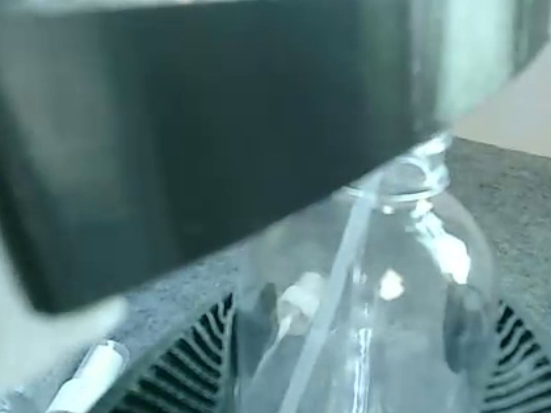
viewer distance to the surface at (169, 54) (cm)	4
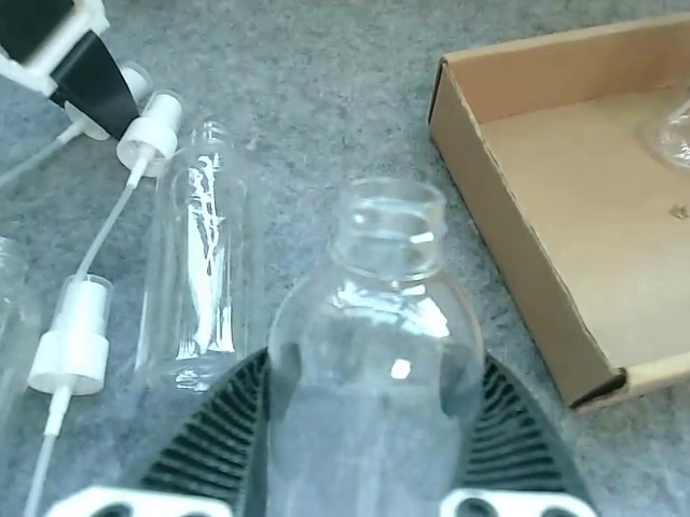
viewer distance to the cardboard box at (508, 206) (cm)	18
